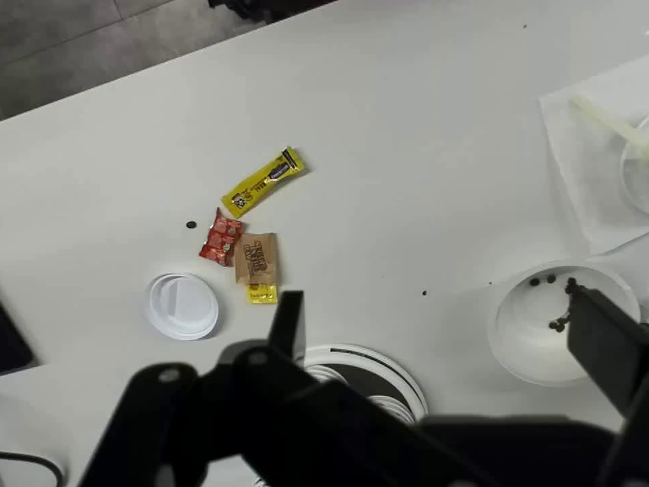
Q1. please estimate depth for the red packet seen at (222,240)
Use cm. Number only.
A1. 58.3

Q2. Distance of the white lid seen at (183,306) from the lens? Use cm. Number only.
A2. 63.0

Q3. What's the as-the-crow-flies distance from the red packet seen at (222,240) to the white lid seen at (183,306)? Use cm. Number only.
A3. 11.1

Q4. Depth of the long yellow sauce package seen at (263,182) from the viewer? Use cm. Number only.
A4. 54.9

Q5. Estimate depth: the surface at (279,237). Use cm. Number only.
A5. 58.1

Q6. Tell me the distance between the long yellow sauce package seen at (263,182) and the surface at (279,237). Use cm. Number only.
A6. 6.9

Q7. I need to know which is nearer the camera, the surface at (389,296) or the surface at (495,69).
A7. surface at (495,69)

